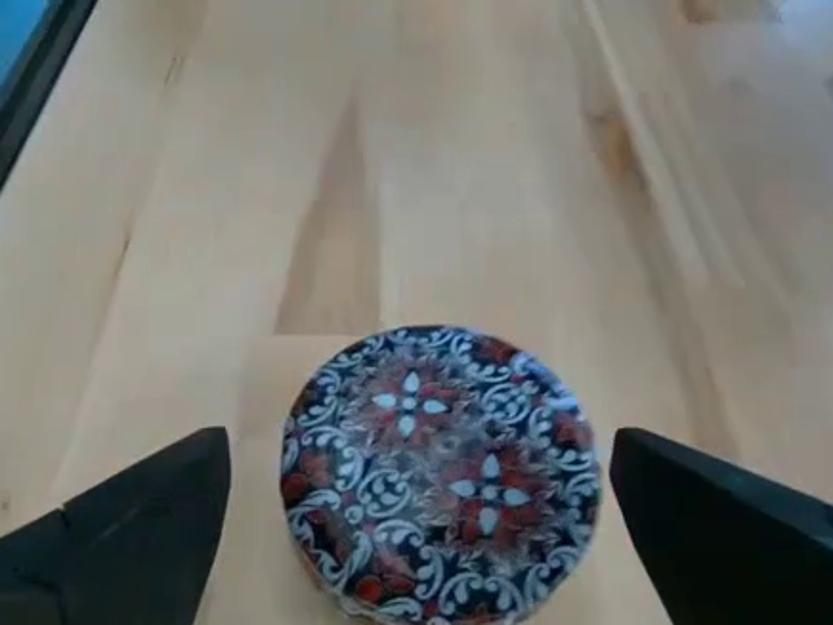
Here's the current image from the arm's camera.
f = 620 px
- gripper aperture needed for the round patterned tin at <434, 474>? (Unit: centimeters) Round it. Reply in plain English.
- I'd estimate 6 cm.
